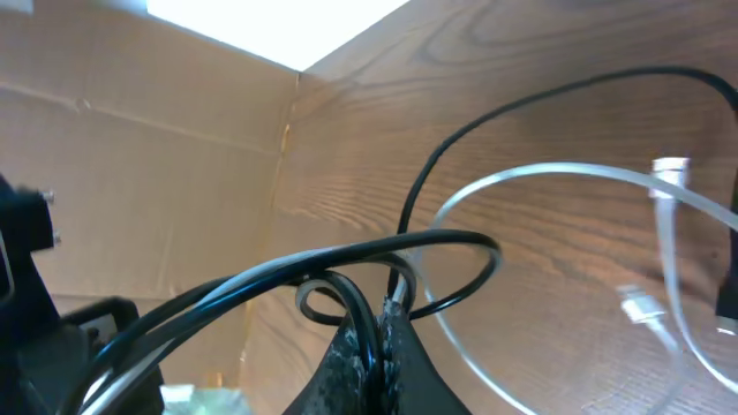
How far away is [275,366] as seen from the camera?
744 mm

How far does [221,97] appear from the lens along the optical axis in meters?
0.864

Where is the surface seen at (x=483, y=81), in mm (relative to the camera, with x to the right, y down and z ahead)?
(126, -133, 397)

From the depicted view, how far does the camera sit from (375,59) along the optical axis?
0.618 m

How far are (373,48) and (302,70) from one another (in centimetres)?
35.3

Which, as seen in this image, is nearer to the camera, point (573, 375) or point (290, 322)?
point (573, 375)

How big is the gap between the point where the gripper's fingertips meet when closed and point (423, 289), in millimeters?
329

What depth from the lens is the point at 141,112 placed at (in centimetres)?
78.9

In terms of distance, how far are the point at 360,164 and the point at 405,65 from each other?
0.531 ft

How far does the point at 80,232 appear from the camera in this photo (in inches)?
29.88

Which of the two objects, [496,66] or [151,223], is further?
[151,223]

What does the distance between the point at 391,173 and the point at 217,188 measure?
0.531 meters

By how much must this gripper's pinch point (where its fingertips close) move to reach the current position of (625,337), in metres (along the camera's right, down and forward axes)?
(0.171, 0.052, 0.149)

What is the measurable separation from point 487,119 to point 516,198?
3.73 inches

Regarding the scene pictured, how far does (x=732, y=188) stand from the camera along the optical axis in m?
0.213

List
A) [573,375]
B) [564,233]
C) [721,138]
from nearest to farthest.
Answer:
[721,138], [573,375], [564,233]

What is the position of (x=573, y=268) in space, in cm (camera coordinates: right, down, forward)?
(15.7, 4.7, 28.1)

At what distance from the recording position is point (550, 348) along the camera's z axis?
28.4 cm

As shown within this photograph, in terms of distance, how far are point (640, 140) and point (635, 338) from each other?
0.134 m

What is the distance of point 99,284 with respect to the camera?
0.786 meters

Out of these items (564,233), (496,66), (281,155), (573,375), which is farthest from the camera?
(281,155)

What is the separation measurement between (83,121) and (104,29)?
0.190m

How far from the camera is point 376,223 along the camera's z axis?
524 millimetres

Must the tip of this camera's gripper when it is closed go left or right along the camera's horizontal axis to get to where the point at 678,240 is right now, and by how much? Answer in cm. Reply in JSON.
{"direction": "right", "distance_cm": 19.4}

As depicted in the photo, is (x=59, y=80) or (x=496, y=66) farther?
(x=59, y=80)

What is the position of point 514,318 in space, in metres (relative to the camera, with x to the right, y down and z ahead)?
(0.126, 0.095, 0.315)

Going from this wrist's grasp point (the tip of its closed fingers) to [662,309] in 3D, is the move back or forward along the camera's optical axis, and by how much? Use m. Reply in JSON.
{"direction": "forward", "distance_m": 0.135}
